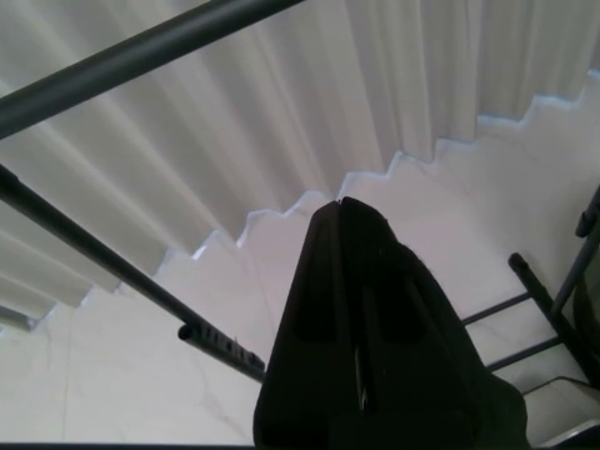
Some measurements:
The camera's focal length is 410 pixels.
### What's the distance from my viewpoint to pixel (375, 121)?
I'd estimate 53.3 inches.

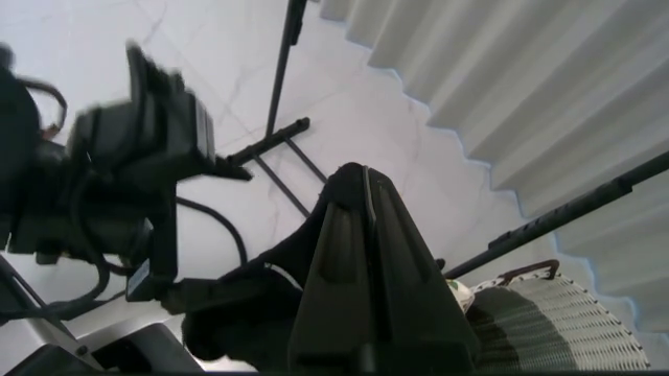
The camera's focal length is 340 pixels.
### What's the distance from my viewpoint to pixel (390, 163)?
I'd estimate 54.2 inches.

